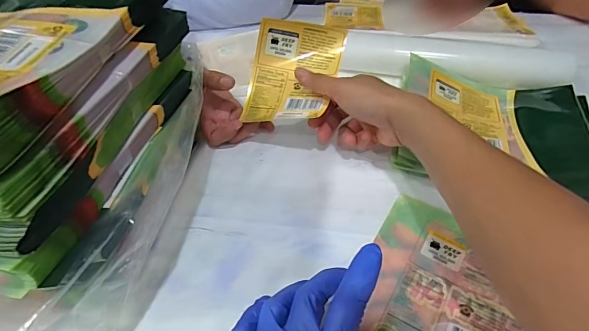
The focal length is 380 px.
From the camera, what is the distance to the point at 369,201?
0.388m

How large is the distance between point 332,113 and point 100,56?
258mm

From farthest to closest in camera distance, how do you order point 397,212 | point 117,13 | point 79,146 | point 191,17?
point 191,17 > point 397,212 > point 117,13 > point 79,146

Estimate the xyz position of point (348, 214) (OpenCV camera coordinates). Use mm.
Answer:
(54, 50, 378)

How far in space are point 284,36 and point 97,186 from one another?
0.888 ft

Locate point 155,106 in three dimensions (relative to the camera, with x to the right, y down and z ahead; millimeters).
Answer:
(-120, -51, 324)

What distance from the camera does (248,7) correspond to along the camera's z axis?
0.667 metres

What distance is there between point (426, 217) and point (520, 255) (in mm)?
147

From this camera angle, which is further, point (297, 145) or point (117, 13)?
point (297, 145)

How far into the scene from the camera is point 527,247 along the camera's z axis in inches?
8.76

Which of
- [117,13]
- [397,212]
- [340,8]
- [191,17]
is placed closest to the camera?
[117,13]

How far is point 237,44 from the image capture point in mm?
623

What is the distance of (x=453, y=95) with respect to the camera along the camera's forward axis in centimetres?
49.6

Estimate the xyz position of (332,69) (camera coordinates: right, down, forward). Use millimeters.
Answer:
(45, -112, 441)

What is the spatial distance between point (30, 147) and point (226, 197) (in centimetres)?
20.6

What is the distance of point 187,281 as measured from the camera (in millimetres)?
324

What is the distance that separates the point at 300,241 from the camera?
0.357 meters

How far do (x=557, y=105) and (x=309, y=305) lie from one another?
1.461 feet

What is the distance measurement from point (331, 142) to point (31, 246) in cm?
32.0

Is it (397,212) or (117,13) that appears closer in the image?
(117,13)

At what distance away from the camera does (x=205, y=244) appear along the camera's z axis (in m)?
0.351

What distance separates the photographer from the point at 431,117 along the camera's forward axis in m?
0.313

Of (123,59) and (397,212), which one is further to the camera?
(397,212)
